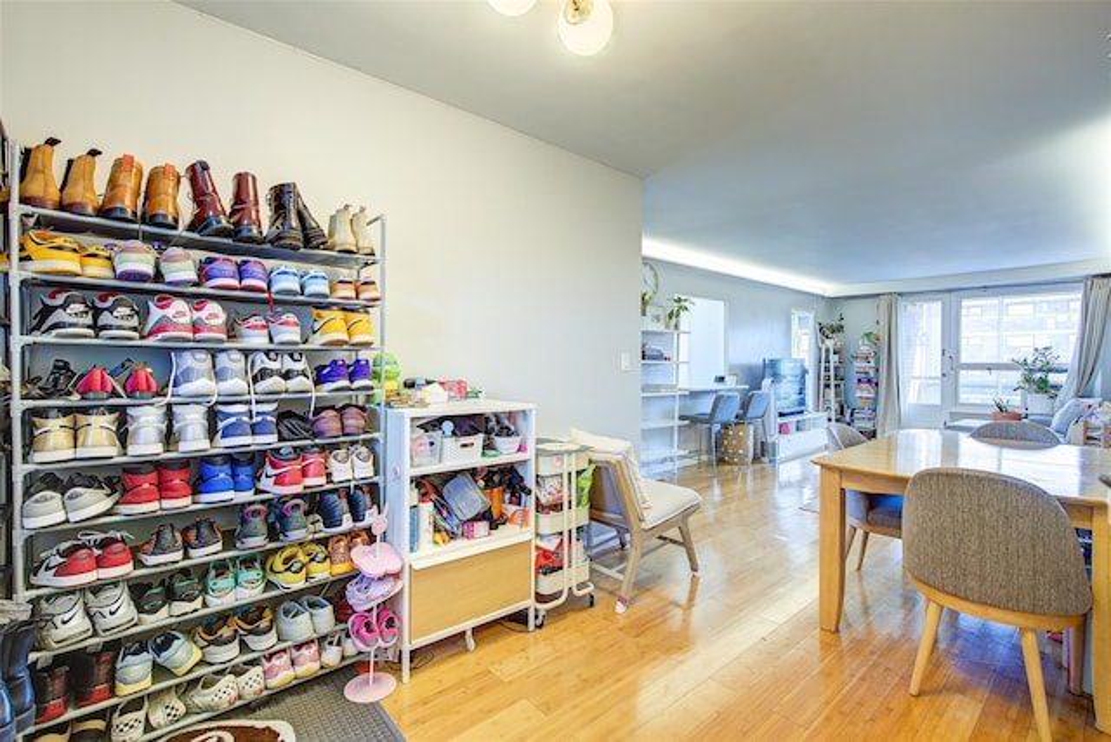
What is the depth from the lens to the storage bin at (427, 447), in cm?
200.2
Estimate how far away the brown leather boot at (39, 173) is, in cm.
142.9
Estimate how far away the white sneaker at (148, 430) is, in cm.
154.2
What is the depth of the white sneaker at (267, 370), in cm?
176.5
